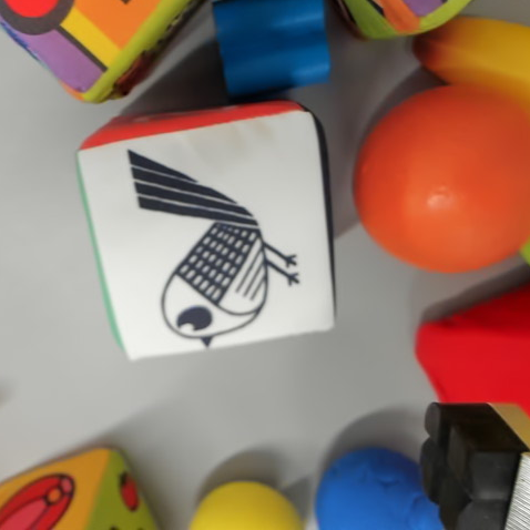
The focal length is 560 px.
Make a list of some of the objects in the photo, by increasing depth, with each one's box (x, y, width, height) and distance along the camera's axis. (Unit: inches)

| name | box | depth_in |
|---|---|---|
| white bird print cube | [79, 102, 256, 257] | 7.3 |
| blue ball | [315, 448, 129, 82] | 10.6 |

